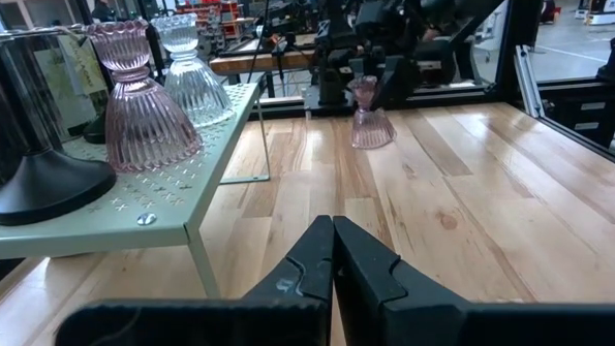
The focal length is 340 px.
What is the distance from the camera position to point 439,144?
552mm

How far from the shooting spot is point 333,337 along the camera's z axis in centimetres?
25.3

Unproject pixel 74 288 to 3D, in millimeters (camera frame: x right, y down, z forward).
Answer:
(-232, 115, 326)

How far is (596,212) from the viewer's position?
357mm

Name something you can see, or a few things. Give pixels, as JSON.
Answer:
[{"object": "pink glass holder", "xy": [139, 105]}]

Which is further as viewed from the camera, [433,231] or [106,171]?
[433,231]

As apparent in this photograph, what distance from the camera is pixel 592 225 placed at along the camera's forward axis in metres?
0.339

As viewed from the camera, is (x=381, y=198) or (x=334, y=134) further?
(x=334, y=134)

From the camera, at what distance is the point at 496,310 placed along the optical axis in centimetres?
3.5

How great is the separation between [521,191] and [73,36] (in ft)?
1.669

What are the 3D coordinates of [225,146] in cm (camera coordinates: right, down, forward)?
(-6.5, -2.1, 26.9)

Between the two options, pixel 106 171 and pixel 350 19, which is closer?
pixel 106 171

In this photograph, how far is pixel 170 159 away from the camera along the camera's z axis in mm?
252

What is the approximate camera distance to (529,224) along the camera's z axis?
35.0 centimetres

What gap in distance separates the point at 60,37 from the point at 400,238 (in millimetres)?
380

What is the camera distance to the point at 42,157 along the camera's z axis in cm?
21.4

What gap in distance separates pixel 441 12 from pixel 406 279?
490 mm

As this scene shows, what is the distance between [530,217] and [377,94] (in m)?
0.236
